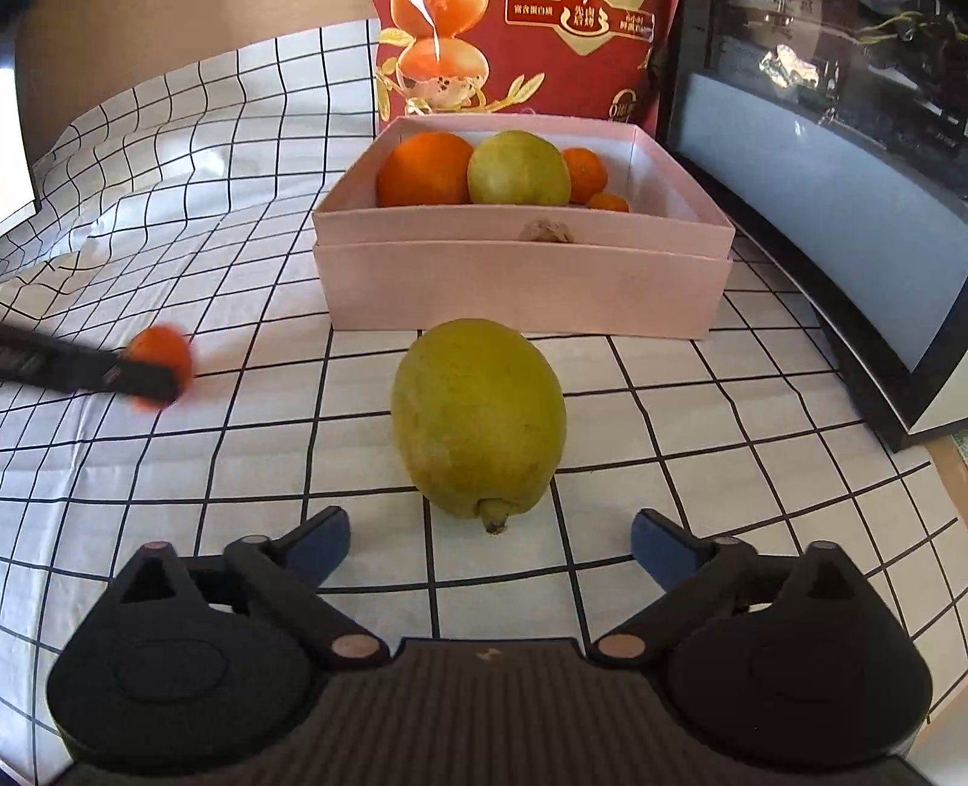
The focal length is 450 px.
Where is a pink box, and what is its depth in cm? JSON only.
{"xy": [647, 271], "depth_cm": 19.7}
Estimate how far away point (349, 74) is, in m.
0.35
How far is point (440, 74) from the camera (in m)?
0.30
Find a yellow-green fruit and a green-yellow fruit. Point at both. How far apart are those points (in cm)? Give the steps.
Yellow-green fruit: pixel (475, 399), depth ≈ 12.6 cm
Green-yellow fruit: pixel (515, 167), depth ≈ 22.4 cm
Gap across the image ≈ 13.1 cm
Depth gap = 22.4 - 12.6 = 9.8 cm
Straight-line distance = √(gap across the image² + depth gap²) = √(13.1² + 9.8²) = 16.4 cm
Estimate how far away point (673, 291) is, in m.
0.20
